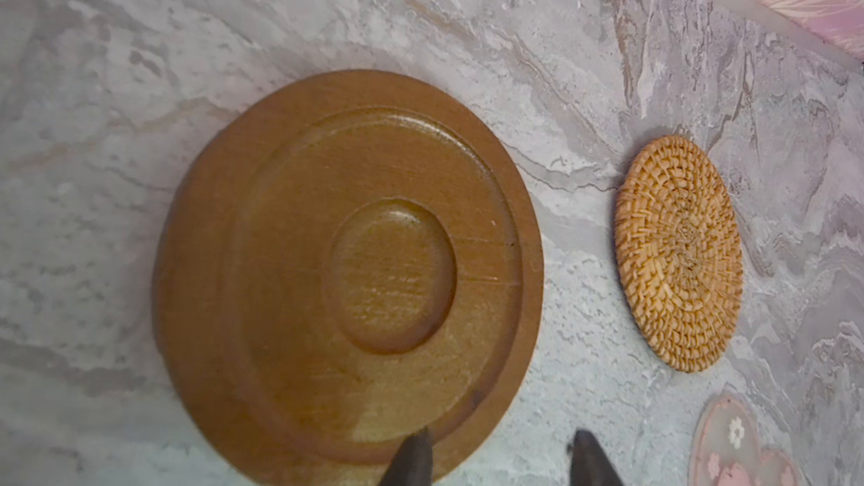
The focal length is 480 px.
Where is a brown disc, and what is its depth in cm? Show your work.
Pixel: (344, 276)
Opposite edges: (162, 352), (535, 220)
Span in the image = √((535 - 162)² + (352 - 220)²) = 396 px
Actual span ≈ 10.8 cm
Distance from the camera = focal length × actual span / span in the image = 480 × 10.8 / 396 = 13.1 cm
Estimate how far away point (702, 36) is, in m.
0.289
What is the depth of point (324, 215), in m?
0.124
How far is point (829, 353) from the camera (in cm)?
34.1
